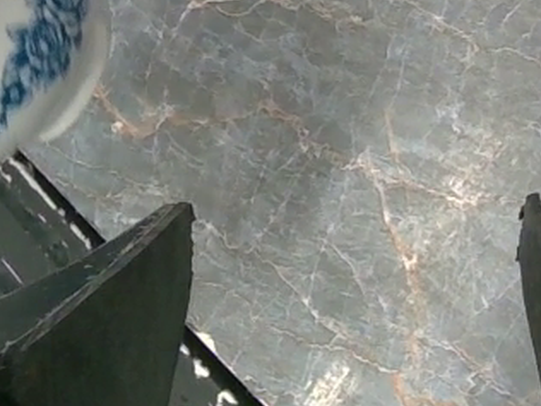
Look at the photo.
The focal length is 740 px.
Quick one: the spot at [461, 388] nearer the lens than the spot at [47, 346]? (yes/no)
No
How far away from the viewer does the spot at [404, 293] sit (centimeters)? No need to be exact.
About 26 cm
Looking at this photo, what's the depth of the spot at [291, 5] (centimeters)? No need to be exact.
About 31 cm
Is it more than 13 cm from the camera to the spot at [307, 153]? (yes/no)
Yes
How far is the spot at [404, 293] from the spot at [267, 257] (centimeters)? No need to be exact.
About 6 cm
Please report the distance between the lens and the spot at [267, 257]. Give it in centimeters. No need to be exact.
About 30 cm
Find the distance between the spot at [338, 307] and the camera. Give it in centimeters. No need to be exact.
About 28 cm
